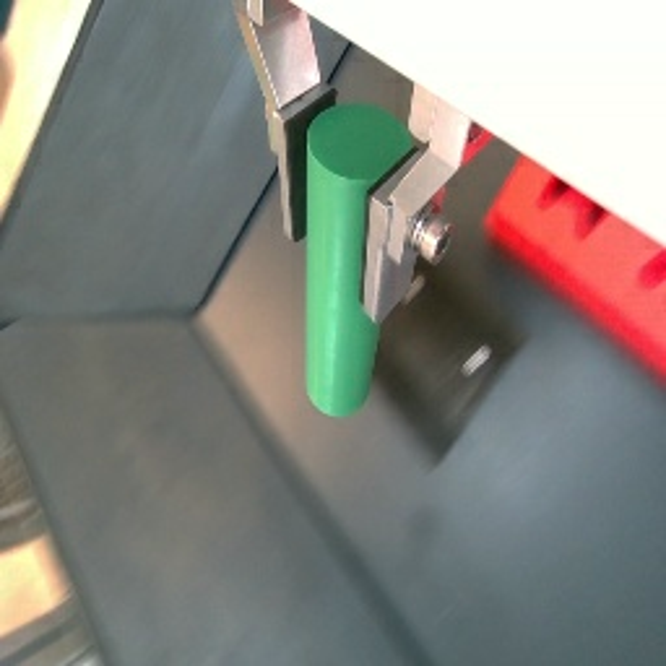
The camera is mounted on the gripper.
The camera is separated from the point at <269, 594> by 14.8 in.
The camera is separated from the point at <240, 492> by 16.3 in.
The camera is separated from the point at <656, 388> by 12.4 in.
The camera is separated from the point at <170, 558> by 14.8 in.
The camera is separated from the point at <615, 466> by 12.7 in.
